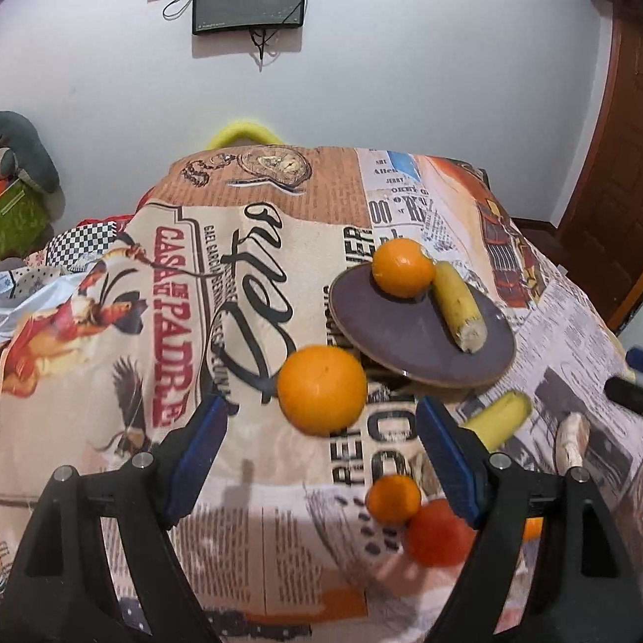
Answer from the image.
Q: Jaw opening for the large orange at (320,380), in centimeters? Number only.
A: 6.1
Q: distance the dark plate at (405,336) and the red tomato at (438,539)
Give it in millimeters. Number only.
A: 179
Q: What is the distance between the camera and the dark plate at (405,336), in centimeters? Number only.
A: 27.2
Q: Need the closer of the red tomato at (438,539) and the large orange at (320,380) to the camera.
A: red tomato
